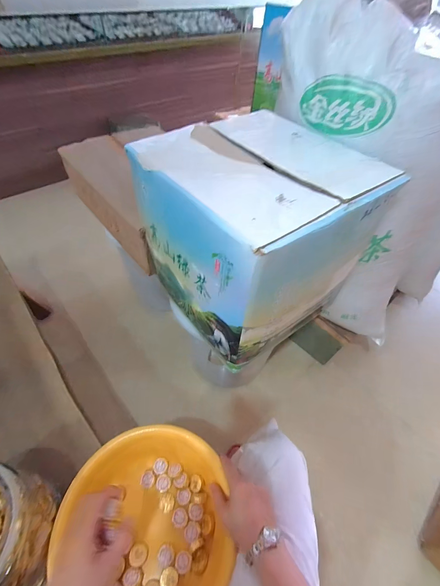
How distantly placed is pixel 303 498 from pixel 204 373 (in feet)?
2.180

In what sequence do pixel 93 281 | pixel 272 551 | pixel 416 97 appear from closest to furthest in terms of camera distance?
pixel 272 551 < pixel 416 97 < pixel 93 281

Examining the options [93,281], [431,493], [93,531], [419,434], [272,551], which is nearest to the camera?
[93,531]

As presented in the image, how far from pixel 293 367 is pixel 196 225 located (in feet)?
2.995

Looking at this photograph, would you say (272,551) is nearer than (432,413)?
Yes

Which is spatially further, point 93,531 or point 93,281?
point 93,281

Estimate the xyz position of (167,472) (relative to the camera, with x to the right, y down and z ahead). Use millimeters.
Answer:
(-105, 361, 549)

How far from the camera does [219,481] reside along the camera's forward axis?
0.488m

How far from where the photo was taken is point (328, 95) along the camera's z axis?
58.1 centimetres

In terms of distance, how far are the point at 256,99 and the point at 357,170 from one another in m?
0.792

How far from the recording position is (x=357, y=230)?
0.516 meters

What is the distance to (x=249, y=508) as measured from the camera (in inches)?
16.77

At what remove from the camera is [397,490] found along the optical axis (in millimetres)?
918

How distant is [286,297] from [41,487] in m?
0.515

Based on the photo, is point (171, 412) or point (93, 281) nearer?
point (171, 412)

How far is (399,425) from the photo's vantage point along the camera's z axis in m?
1.045

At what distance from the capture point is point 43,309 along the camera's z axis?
1186mm

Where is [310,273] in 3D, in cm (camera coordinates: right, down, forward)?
(16.5, -3.6, 49.5)

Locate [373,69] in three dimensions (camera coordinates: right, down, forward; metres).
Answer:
(0.294, -0.429, 0.524)

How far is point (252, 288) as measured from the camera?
1.387 feet

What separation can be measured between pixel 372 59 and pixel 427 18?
23.1 centimetres

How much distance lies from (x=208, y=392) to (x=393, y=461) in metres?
0.706

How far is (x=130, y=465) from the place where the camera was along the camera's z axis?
20.90 inches
